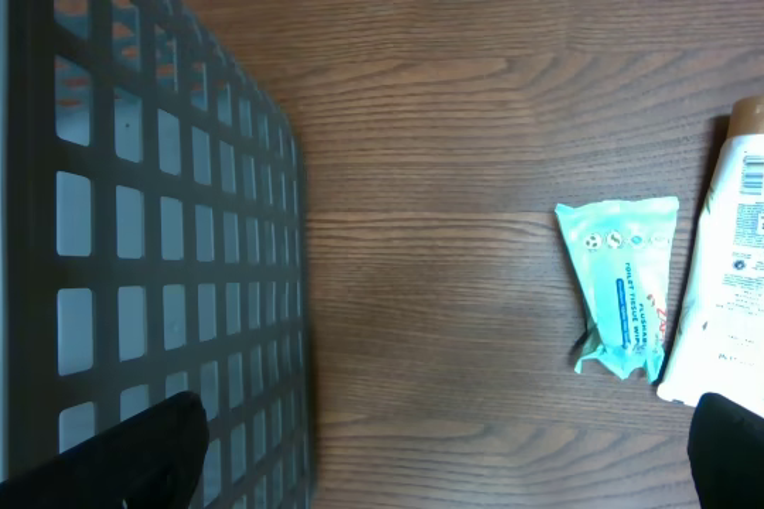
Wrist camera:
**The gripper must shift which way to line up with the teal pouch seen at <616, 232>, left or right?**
Right.

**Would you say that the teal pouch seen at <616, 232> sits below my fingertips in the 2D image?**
No.

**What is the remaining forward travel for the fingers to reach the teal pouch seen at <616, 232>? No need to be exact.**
0.22 m.

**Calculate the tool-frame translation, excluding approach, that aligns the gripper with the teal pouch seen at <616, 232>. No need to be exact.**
0.12 m to the right, then 0.05 m down.

